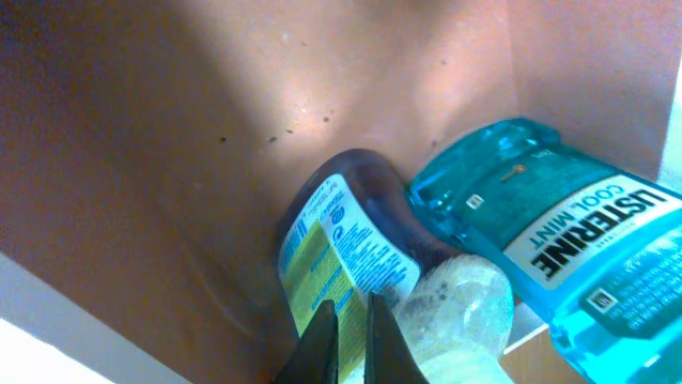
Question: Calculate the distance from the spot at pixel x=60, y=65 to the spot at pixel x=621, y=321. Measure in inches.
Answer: 8.0 inches

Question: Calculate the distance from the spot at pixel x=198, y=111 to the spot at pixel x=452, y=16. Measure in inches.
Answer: 4.9 inches

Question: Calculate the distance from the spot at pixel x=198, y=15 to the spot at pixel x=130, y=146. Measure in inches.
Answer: 2.4 inches

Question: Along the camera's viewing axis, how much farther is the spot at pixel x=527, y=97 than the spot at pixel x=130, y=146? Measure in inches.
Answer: 1.8 inches

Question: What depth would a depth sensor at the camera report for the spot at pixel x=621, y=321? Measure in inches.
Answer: 4.0 inches

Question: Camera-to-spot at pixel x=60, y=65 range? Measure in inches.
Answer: 4.8 inches

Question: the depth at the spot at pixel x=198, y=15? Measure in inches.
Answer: 5.1 inches

